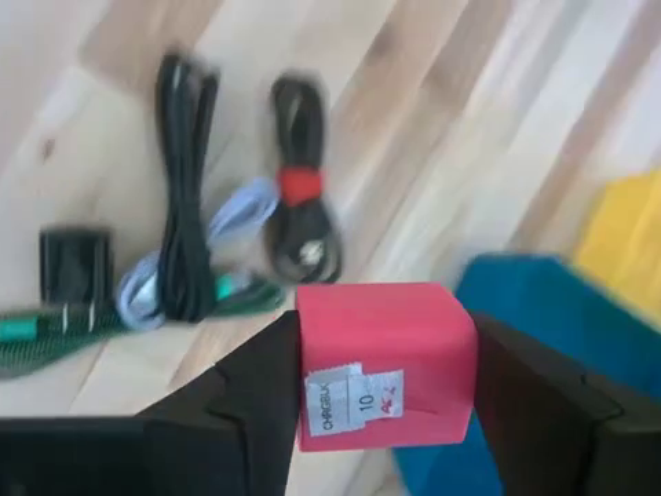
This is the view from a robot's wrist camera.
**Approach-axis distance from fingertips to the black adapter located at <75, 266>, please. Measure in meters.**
Approximately 0.115 m

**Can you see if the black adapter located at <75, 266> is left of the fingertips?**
Yes

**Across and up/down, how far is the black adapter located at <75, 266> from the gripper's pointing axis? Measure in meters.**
0.148 m left, then 0.031 m down

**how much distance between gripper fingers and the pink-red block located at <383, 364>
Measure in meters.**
Approximately 0.017 m

